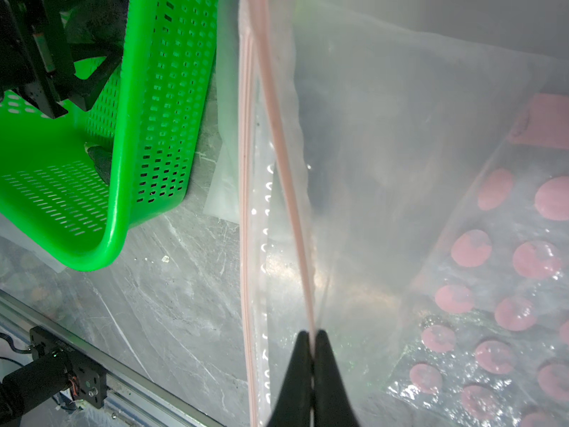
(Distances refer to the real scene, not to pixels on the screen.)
Prompt: need distance the spot at pixel [144, 371] to the spot at pixel [481, 205]
Response: The straight-line distance between the spot at pixel [144, 371] and the spot at pixel [481, 205] is 0.468 metres.

Prompt: If I'm looking through this camera, how far away is the spot at pixel [452, 262]?
Response: Relative to the camera, the spot at pixel [452, 262] sits at a depth of 0.171 metres.

Prompt: distance camera the spot at pixel [144, 371]
Response: The range from the camera to the spot at pixel [144, 371] is 0.382 metres.

Prompt: How far away from the viewer does the spot at pixel [481, 205] sit?
Response: Looking through the camera, the spot at pixel [481, 205] is about 0.156 metres away.

Prompt: Which of the two, the spot at pixel [179, 304] or the spot at pixel [77, 346], is further from the camera?
Response: Between the spot at pixel [179, 304] and the spot at pixel [77, 346], the one lying at greater depth is the spot at pixel [77, 346].

Prompt: distance the spot at pixel [179, 304] and the spot at pixel [77, 346]
Response: The spot at pixel [179, 304] and the spot at pixel [77, 346] sit about 0.276 metres from each other.

Prompt: Measure the spot at pixel [66, 167] to the spot at pixel [452, 262], straight line.
Response: The spot at pixel [66, 167] and the spot at pixel [452, 262] sit about 0.421 metres from each other.

Prompt: Range to the spot at pixel [185, 289]?
Response: The picture puts the spot at pixel [185, 289] at a depth of 0.314 metres.

